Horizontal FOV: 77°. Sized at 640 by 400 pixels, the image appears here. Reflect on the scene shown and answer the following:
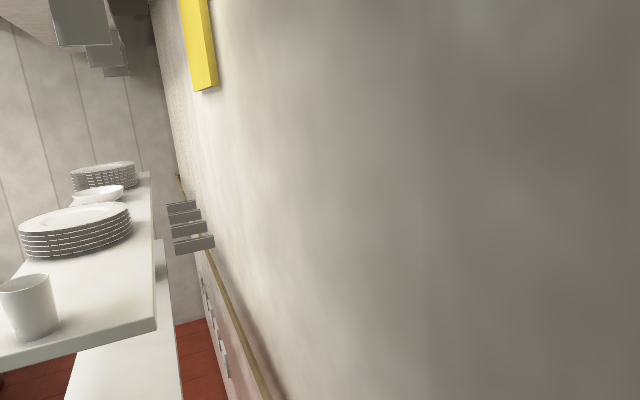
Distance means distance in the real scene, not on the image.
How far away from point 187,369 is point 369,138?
3057 mm

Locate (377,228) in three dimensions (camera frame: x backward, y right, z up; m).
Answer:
(-0.293, 0.041, -0.021)

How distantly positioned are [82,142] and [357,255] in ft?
10.403

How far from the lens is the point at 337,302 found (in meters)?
0.398

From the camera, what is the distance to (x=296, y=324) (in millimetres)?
567

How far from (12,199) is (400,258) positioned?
3394mm

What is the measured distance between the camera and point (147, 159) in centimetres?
312.6

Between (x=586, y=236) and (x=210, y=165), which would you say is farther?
(x=210, y=165)

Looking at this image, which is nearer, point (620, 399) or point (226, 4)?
point (620, 399)

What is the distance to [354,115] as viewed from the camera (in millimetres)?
294

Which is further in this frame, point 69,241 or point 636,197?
point 69,241

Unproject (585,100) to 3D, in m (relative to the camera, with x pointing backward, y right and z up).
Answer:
(-0.137, 0.090, 0.034)

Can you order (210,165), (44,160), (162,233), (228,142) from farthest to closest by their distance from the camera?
(162,233), (44,160), (210,165), (228,142)

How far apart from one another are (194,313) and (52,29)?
240.9cm

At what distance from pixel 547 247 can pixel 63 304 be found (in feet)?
2.779

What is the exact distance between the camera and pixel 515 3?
6.12 inches

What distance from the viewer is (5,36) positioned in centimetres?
264.7

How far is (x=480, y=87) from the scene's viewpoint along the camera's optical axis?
179mm

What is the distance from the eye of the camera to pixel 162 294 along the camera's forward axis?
166.0 centimetres

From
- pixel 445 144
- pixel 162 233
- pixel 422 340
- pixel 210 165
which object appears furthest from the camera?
pixel 162 233

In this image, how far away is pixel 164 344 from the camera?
131.1 centimetres

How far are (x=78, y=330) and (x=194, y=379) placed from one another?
7.848 ft

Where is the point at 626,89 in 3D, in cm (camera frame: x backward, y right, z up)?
(-12.5, 9.4, 3.4)
